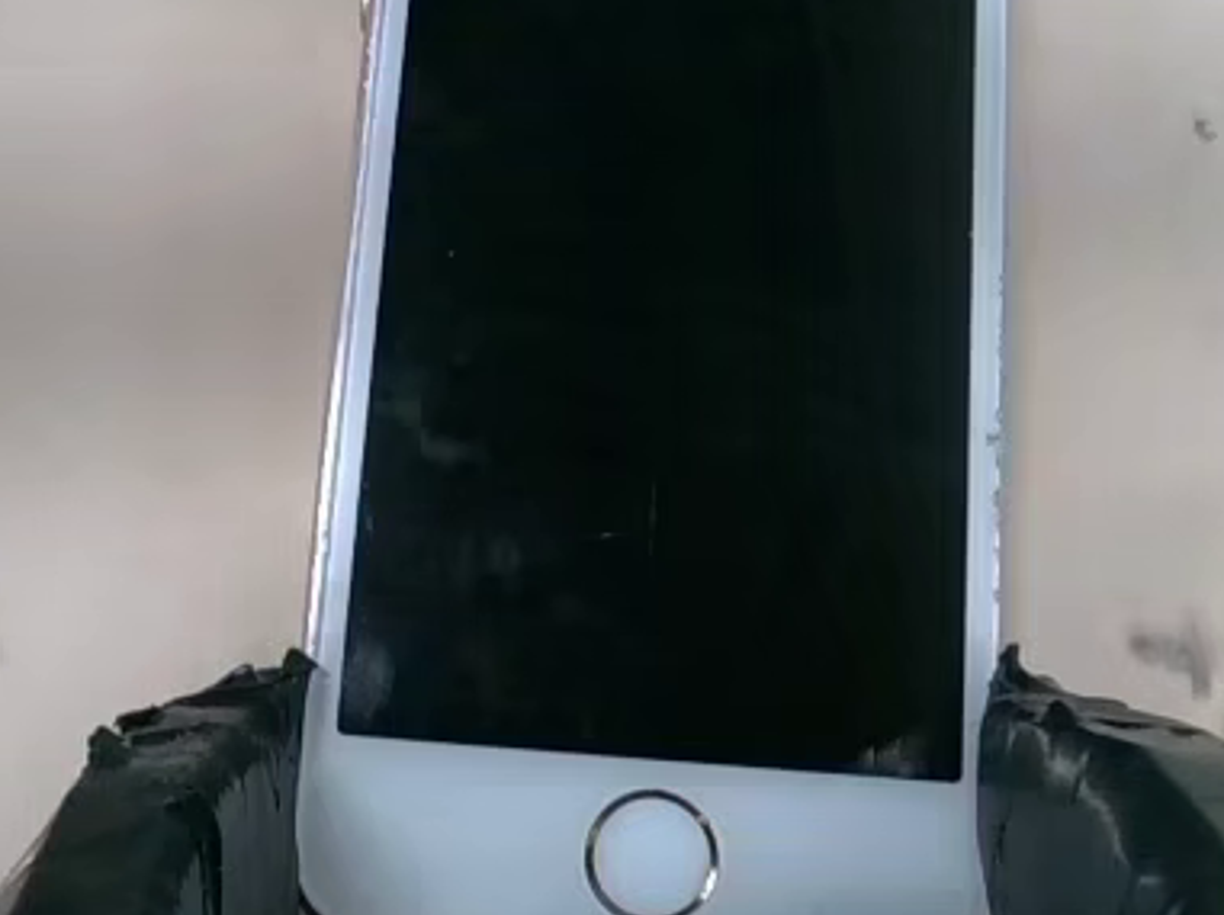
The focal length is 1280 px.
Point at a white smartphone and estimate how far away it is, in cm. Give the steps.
Location: (656, 576)
Opposite edges: (336, 398), (995, 421)
Size in pixels = √((995 - 336)² + (421 - 398)²) = 659 px
Real size ≈ 5.3 cm
Distance from the camera = focal length × real size / size in pixels = 1280 × 5.3 / 659 = 10.3 cm
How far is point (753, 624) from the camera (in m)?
0.10
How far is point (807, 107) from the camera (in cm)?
10.7
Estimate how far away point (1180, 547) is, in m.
0.11
